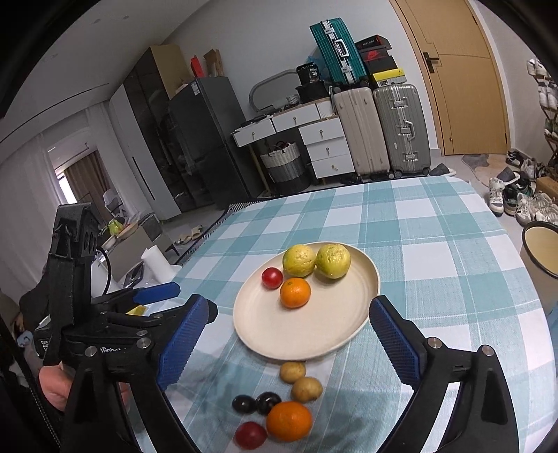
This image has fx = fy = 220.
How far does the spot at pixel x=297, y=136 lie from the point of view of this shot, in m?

The spot at pixel x=297, y=136 sits about 1.850 metres away.

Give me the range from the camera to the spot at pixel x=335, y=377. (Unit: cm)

Somewhere near 18.0 centimetres.

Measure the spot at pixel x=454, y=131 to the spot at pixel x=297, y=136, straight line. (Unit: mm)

I get 1574 millimetres.

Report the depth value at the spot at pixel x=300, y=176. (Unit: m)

Its depth is about 1.859 metres.

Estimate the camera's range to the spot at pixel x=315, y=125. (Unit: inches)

That's 59.0 inches.

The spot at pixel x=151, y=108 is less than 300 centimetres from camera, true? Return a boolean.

true

